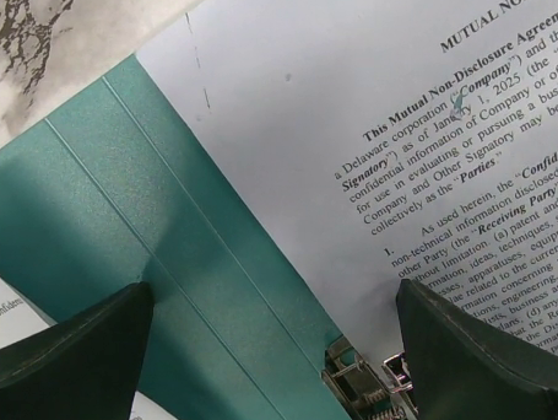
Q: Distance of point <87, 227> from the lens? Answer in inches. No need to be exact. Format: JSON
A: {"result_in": 6}
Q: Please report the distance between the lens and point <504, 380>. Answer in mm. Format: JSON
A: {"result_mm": 77}
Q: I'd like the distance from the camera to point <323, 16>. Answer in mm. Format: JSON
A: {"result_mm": 127}
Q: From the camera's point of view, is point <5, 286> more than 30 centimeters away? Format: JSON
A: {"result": false}
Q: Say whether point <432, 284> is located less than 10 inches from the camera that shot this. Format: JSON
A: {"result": true}
